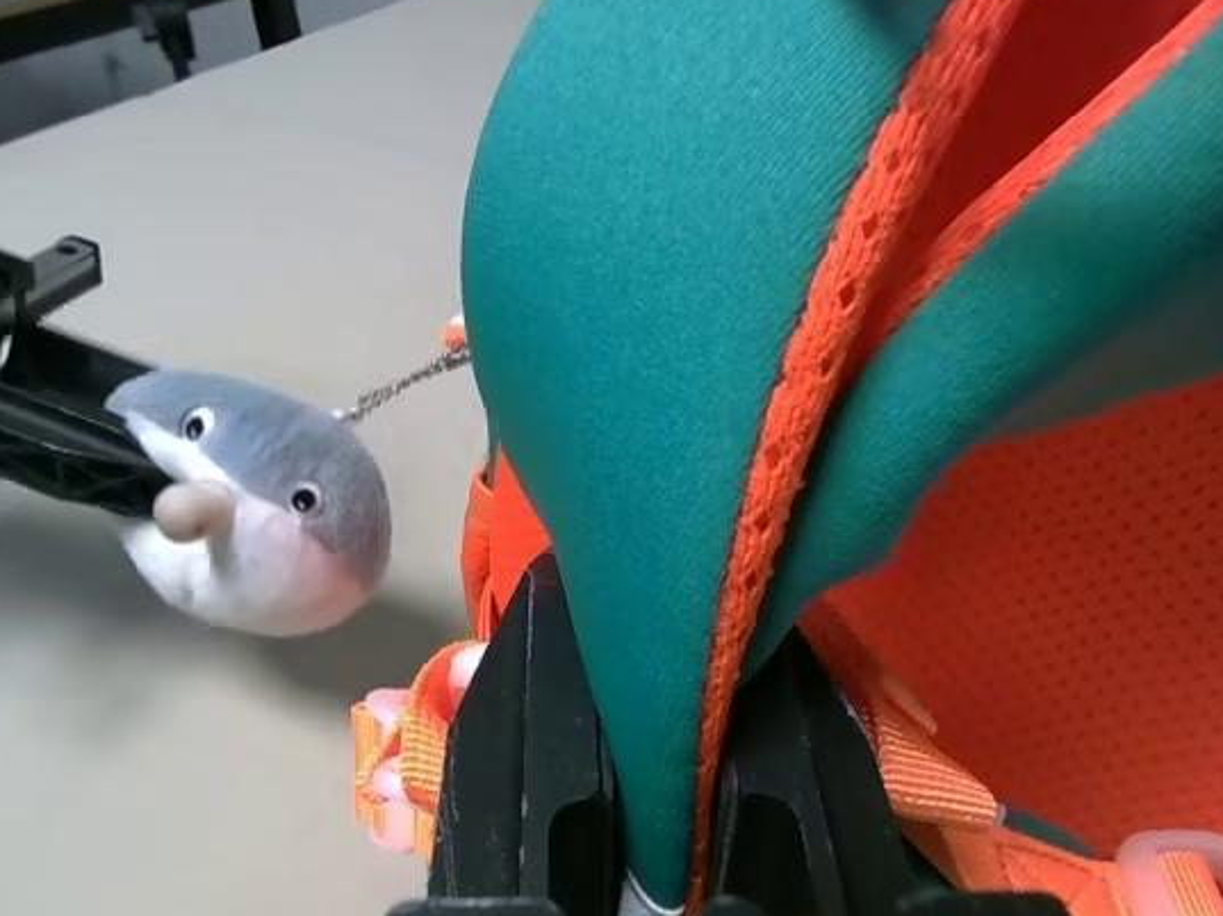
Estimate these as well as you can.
Q: Can I get the width of the grey-white plush charm, in centimeters?
A: 5.7
Q: What distance separates the grey-white plush charm from the camera, in centimeters?
A: 22.2
